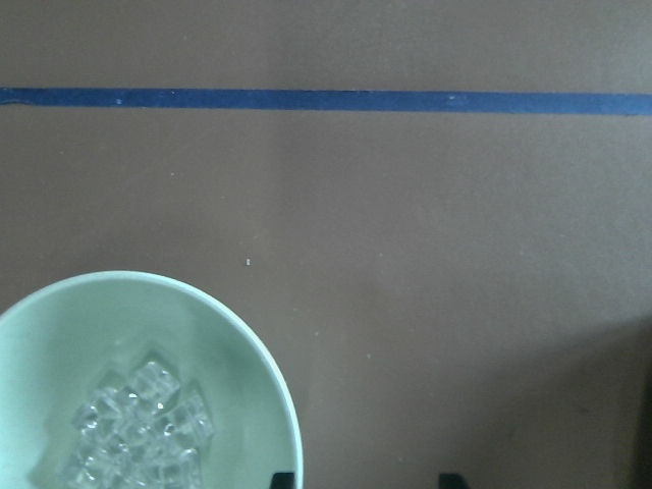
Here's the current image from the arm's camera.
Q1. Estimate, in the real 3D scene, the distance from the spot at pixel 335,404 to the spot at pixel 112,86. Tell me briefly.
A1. Around 7.5 inches, point to point.

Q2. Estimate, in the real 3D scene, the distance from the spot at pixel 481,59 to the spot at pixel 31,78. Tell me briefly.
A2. Around 9.0 inches, point to point.

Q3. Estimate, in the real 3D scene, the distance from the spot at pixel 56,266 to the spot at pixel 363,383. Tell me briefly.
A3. Around 6.3 inches, point to point.

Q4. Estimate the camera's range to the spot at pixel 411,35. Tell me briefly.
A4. Roughly 9.0 inches from the viewpoint.

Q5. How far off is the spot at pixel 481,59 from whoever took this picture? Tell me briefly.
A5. Estimated at 8.8 inches.

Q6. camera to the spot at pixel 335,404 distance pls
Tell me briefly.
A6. The spot at pixel 335,404 sits about 8.4 inches away.

